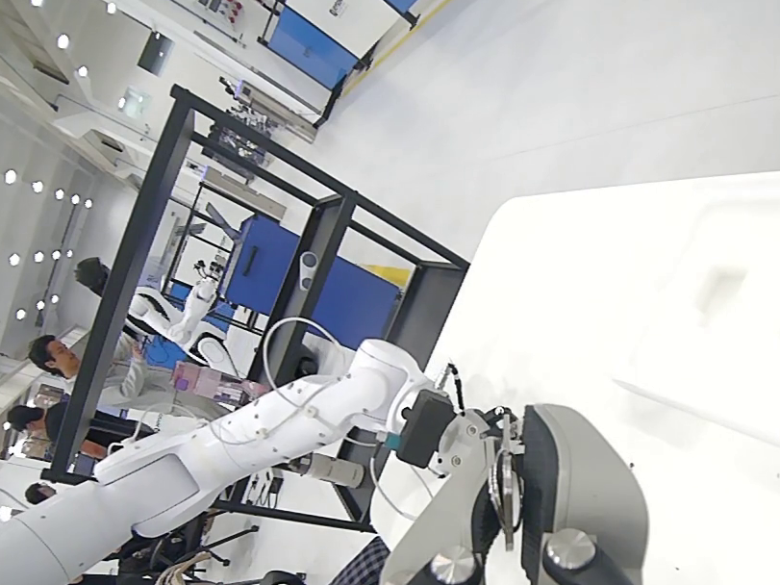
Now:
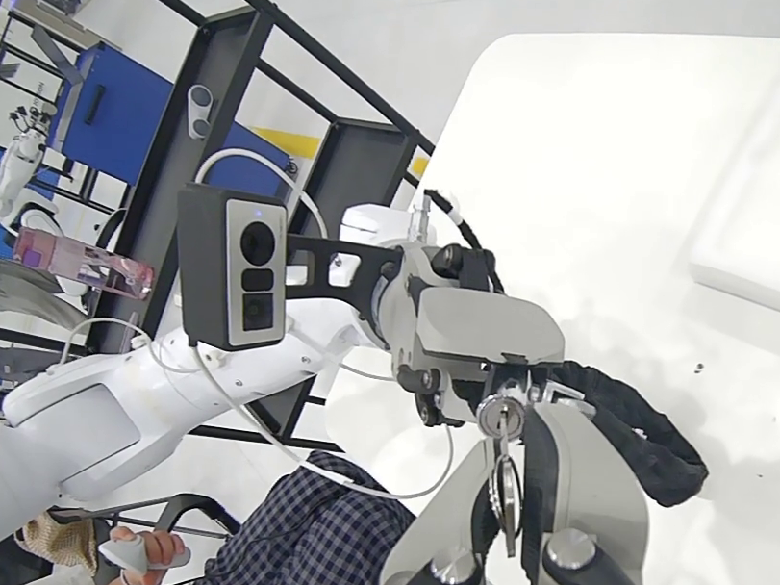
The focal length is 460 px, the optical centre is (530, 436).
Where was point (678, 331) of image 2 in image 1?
[617, 434]
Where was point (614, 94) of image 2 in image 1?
[576, 240]
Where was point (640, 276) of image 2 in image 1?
[590, 387]
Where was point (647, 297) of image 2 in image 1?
[595, 405]
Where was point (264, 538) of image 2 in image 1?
out of view
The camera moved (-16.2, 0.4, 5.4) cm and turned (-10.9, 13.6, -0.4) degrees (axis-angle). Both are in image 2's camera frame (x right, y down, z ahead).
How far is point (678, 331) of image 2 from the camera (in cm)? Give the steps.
In image 1: (617, 434)
Lens distortion: small
With the camera's turn undone = (617, 434) rotated by (10.9, -13.6, 0.4) degrees = (507, 346)
Shift in x = 507 - 678 = -171 px
Pixels from centre = 507 - 530 = -23 px
Depth = (focal length × move right - pixels from centre × move ahead) / shift = (460 × (-16.2) - (-23) × 5.4) / (-171) = (-7452 - (-124.2)) / (-171) = -7327.8 / (-171) = 42.9 cm
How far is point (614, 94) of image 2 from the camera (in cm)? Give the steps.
In image 1: (576, 240)
Lens distortion: too large to triangulate
Depth ≈ 47.5 cm
